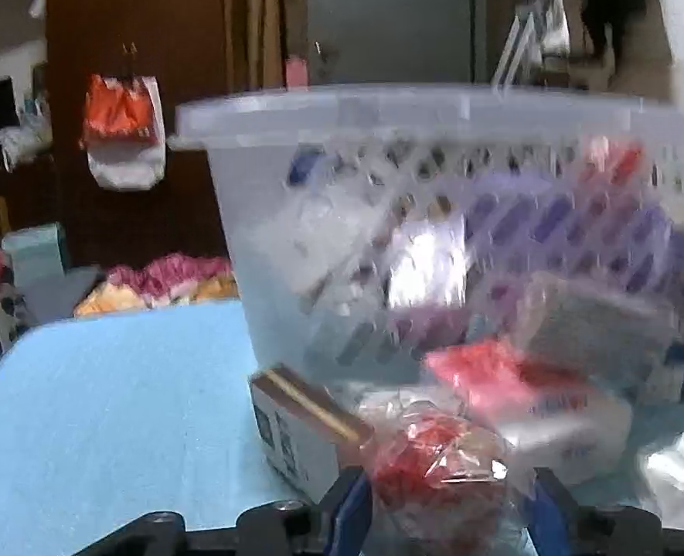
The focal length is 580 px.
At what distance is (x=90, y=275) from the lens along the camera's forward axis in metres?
1.289

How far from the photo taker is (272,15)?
7.751 feet

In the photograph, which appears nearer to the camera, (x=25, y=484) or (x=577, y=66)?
(x=25, y=484)

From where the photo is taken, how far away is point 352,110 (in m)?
0.198

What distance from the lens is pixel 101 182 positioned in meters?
2.113

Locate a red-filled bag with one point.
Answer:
(438,482)

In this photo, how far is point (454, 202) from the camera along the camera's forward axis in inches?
8.69

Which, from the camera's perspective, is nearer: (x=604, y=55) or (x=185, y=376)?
(x=185, y=376)

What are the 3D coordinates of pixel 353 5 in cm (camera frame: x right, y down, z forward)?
(0.7, -118.9, 231.5)

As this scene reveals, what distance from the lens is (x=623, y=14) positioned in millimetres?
1099

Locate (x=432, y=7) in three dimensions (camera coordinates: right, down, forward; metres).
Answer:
(0.354, -1.221, 2.353)

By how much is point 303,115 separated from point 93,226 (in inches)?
89.43

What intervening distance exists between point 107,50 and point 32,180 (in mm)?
613

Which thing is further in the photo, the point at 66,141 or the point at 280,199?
the point at 66,141

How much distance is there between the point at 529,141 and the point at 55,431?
0.793ft

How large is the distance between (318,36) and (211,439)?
2.398 meters

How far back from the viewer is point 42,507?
7.46 inches

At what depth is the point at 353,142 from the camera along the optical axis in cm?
21.0
